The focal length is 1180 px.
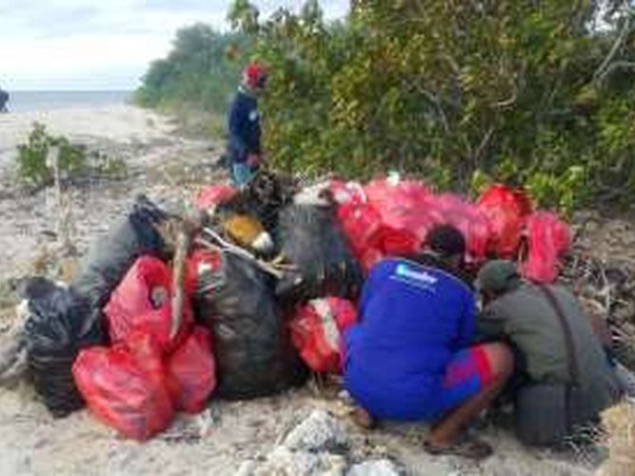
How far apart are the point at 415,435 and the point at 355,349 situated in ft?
1.85

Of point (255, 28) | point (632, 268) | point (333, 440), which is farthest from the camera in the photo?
point (255, 28)

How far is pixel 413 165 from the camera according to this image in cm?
1036

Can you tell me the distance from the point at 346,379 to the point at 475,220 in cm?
160

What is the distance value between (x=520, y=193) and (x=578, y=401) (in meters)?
2.18

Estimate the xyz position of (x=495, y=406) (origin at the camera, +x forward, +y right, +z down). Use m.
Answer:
(6.04, 0.91, 0.86)

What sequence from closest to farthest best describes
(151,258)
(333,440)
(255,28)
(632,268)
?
(333,440), (151,258), (632,268), (255,28)

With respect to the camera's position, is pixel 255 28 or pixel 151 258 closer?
pixel 151 258

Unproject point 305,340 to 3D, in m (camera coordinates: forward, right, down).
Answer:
(6.19, -0.06, 0.54)

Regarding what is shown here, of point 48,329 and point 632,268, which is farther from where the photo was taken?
point 632,268

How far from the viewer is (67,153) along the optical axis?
1443 centimetres

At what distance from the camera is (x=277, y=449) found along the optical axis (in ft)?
18.0

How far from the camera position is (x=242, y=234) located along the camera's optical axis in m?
6.60

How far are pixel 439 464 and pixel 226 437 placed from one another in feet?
3.51

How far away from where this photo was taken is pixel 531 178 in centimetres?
876

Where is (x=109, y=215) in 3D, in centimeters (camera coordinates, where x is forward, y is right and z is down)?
(1189, -210, -23)

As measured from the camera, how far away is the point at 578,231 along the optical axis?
8801 mm

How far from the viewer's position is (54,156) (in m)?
9.62

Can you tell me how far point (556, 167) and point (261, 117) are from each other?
2.68 meters

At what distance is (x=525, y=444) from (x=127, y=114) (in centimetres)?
2985

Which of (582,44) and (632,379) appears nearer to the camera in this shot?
(632,379)

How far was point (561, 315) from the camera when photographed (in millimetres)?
5738

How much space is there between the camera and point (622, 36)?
973 centimetres
